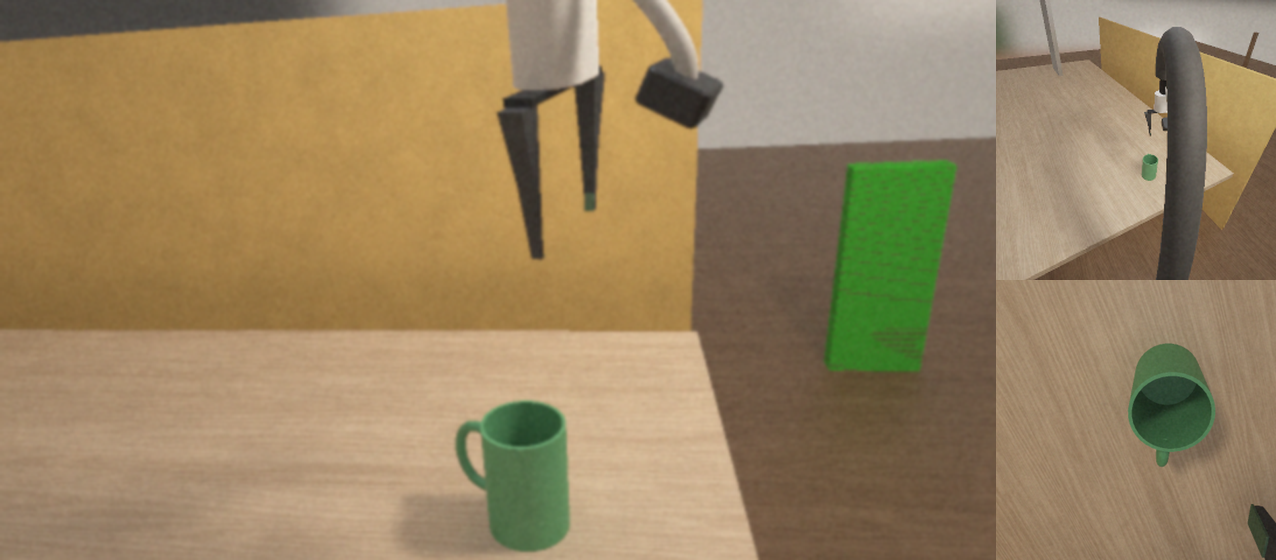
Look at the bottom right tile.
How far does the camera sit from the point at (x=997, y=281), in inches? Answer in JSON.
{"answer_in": 12.7}
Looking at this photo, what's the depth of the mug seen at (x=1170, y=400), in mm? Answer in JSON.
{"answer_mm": 360}
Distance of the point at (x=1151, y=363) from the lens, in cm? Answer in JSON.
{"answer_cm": 28.5}
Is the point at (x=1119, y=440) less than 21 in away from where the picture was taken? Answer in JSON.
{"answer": true}
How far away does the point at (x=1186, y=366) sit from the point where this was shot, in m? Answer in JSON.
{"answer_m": 0.271}
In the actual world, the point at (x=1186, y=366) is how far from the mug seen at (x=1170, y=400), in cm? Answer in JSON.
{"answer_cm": 9.3}
